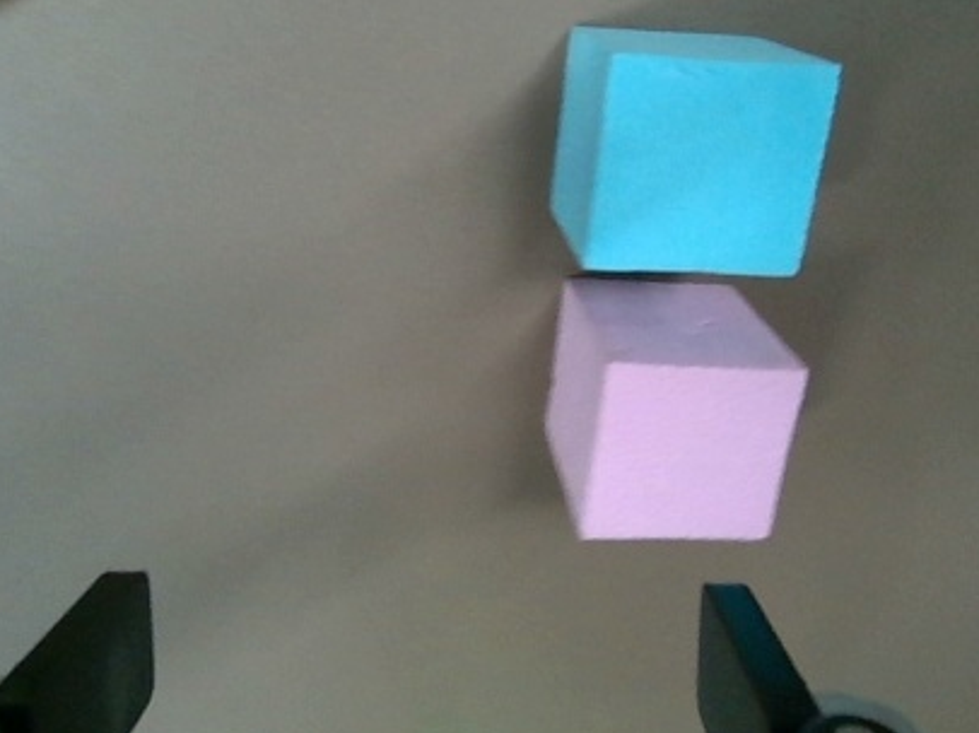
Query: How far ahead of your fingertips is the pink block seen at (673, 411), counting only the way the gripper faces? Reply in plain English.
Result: Depth-wise, along the approach, the pink block seen at (673, 411) lies in front of the fingers by 10.5 centimetres.
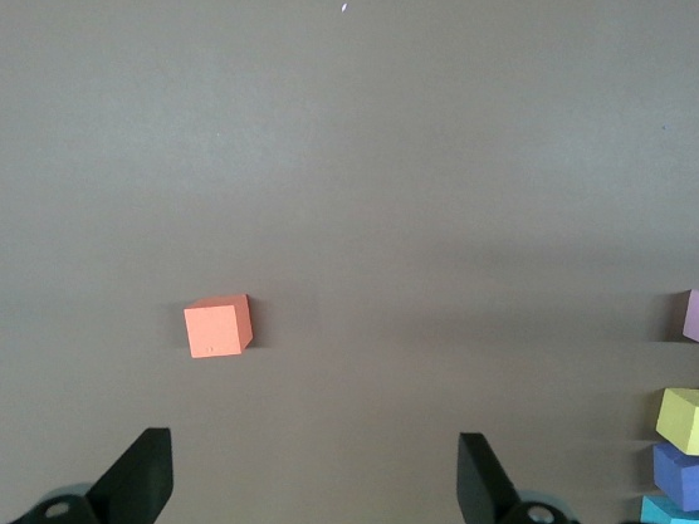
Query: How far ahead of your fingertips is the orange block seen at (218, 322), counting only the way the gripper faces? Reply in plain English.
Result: Depth-wise, along the approach, the orange block seen at (218, 322) lies in front of the fingers by 40.0 centimetres.
